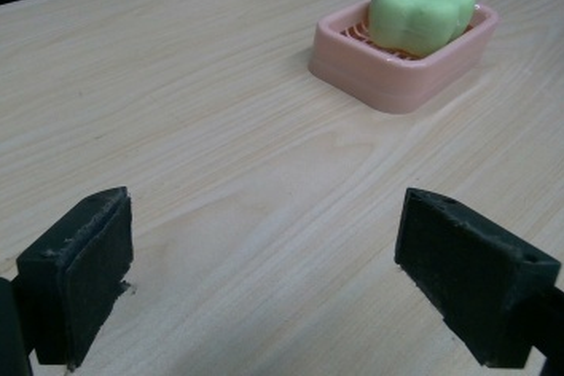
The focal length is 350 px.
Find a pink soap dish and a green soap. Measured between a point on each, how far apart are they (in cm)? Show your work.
Pink soap dish: at (389, 78), depth ~ 21.2 cm
Green soap: at (418, 21), depth ~ 21.8 cm
Offset in the image plane ~ 4.4 cm
Depth offset = 21.8 - 21.2 = 0.6 cm
Distance = sqrt(offset in the image plane**2 + depth offset**2) = sqrt(4.4**2 + 0.6**2) = 4.4 cm
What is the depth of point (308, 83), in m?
0.247
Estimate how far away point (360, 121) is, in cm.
22.0
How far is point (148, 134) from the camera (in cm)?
21.5
